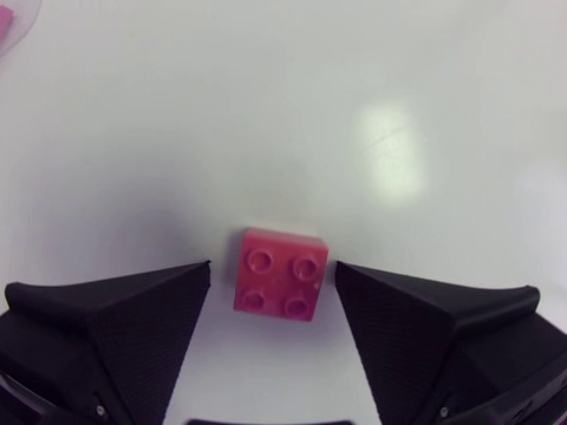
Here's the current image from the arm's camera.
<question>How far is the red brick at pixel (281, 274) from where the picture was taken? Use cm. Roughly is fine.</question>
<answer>10 centimeters.</answer>
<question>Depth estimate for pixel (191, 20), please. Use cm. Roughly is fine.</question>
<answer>10 centimeters.</answer>
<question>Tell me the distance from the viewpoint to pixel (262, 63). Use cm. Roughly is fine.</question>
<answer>11 centimeters.</answer>
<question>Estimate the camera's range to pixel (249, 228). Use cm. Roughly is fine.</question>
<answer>11 centimeters.</answer>
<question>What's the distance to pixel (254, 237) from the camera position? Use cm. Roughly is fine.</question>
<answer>10 centimeters.</answer>
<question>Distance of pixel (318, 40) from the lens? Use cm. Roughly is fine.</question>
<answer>11 centimeters.</answer>
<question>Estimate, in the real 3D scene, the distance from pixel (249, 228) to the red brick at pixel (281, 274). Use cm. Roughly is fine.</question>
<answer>3 centimeters.</answer>
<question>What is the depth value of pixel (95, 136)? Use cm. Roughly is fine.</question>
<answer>11 centimeters.</answer>
